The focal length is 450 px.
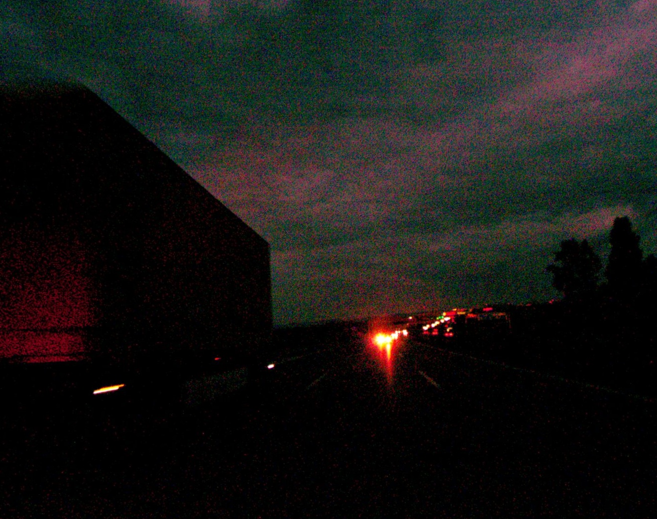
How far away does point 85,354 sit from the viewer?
459cm

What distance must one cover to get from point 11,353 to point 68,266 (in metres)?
1.02

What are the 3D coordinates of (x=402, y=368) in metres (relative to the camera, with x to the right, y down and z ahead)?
(3.40, 4.94, 20.13)

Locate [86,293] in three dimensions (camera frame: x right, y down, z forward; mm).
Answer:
(-2339, 347, 4684)

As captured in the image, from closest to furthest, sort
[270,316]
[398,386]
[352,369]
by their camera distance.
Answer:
[270,316], [398,386], [352,369]

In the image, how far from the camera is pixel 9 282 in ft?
15.9

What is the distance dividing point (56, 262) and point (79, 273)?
28cm

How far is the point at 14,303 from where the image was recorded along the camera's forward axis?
15.9 ft

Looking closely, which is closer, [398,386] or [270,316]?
[270,316]

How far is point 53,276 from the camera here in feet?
15.7

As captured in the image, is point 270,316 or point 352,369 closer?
point 270,316

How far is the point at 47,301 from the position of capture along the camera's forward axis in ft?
15.7

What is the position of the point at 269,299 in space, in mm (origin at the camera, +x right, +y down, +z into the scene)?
(-1480, 1027, 11730)

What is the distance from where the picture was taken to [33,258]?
485 centimetres

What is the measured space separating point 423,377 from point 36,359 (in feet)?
43.5

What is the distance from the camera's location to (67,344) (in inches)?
184

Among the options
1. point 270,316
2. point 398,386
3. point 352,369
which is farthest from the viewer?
point 352,369

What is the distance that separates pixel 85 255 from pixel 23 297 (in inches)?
32.0

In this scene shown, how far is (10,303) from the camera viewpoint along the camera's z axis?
4818 millimetres

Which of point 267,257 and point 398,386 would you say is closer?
point 267,257

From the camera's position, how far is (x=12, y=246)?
16.2 ft

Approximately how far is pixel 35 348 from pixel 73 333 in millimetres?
393

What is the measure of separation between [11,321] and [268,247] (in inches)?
292
